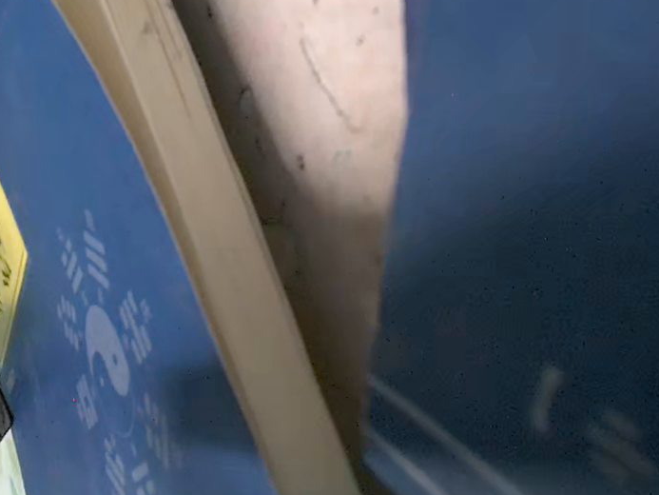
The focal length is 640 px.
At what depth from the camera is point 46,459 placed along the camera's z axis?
0.585 feet

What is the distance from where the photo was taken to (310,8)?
9.1 centimetres

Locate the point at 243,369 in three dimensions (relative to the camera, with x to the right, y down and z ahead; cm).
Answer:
(-1.2, 1.5, 8.6)

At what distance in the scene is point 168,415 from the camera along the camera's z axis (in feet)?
0.34

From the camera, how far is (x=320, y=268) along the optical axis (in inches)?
3.89

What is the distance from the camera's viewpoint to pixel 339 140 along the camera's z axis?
0.299 feet

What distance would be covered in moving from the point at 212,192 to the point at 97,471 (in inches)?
3.19

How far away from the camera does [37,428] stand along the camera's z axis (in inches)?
7.04

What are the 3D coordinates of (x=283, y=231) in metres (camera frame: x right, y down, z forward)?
(-0.008, -0.002, 0.105)

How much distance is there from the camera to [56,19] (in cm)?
9.2

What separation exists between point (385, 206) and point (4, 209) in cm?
11.0

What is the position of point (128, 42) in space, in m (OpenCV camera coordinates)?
(-0.031, -0.029, 0.093)

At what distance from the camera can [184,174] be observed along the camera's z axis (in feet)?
0.30

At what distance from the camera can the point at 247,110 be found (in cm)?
10.7
